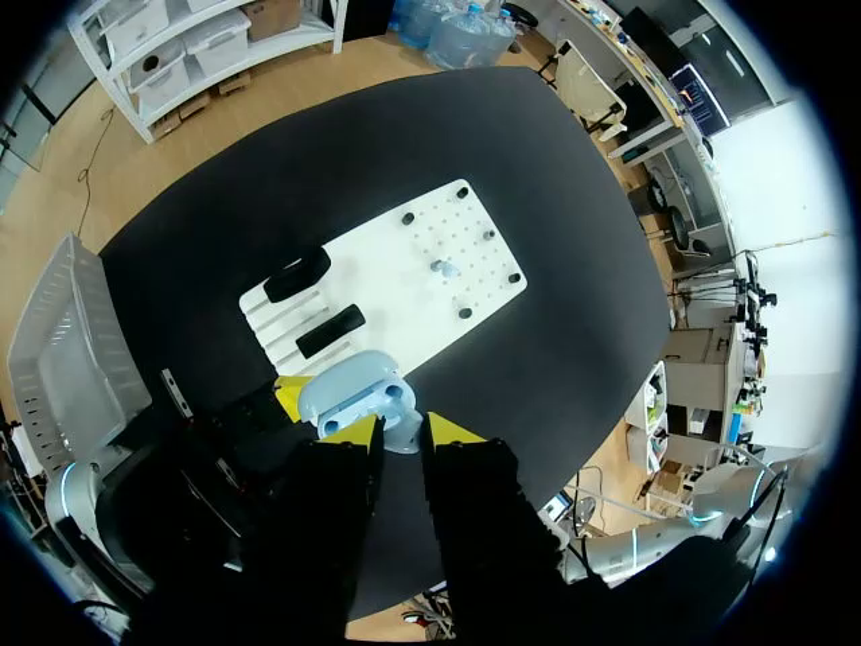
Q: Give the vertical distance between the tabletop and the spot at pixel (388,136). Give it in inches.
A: 0.0 inches
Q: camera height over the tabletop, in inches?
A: 11.4 inches
